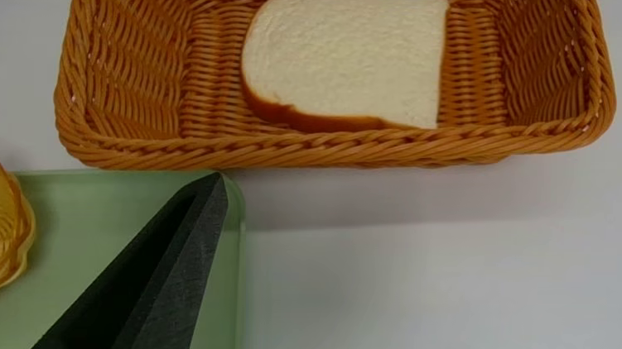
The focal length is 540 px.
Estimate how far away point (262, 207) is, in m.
0.351
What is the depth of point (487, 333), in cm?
32.6
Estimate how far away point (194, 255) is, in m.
0.100
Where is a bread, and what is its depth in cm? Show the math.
Position in the image: (343, 49)
Endpoints: (242, 57), (440, 67)
Apparent span = √((440 − 242)² + (67 − 57)²) = 198 px
True span ≈ 12.9 cm
Distance from the camera = focal length × true span ÷ apparent span = 540 × 12.9 ÷ 198 = 35.2 cm
